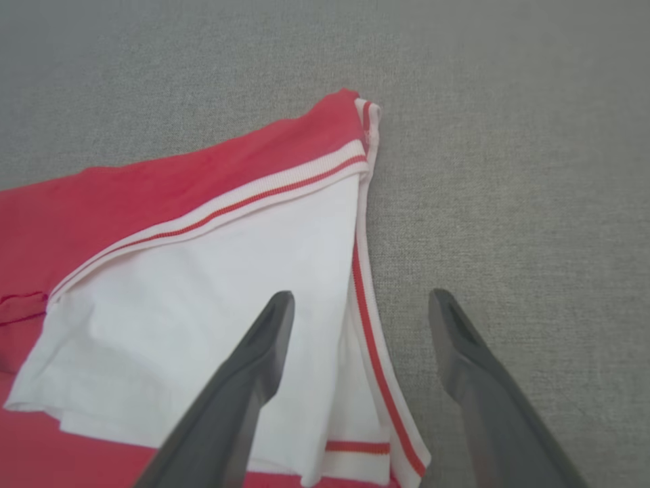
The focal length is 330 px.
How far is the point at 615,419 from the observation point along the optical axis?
105 millimetres

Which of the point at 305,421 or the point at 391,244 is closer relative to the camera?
the point at 305,421

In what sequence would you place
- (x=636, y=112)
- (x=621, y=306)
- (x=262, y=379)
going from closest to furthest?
(x=262, y=379) → (x=621, y=306) → (x=636, y=112)

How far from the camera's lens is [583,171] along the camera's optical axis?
0.133 meters

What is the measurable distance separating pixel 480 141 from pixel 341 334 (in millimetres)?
106

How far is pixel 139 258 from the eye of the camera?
5.94 inches

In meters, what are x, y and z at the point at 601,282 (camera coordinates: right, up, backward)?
(0.106, -0.015, -0.119)

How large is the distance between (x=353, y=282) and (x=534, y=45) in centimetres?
15.3

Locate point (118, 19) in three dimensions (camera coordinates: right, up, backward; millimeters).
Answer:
(-160, 174, -268)

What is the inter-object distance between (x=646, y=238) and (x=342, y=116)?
0.133 m

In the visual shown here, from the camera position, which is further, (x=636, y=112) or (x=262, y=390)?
(x=636, y=112)

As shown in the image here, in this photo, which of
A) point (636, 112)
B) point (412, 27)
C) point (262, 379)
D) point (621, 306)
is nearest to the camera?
point (262, 379)

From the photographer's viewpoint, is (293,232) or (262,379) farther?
(293,232)

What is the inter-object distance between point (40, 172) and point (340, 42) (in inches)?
7.77

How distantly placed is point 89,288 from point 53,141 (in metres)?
0.135

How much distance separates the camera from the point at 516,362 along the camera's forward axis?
11.8cm

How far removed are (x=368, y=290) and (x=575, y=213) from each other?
0.091 m

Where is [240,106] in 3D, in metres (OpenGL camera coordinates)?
(-0.047, 0.076, -0.191)

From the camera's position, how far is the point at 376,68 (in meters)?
0.177

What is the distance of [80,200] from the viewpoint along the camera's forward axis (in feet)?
0.575

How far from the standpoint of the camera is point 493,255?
13.1 centimetres

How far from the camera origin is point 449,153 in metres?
0.149

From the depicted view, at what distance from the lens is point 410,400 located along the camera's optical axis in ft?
0.404
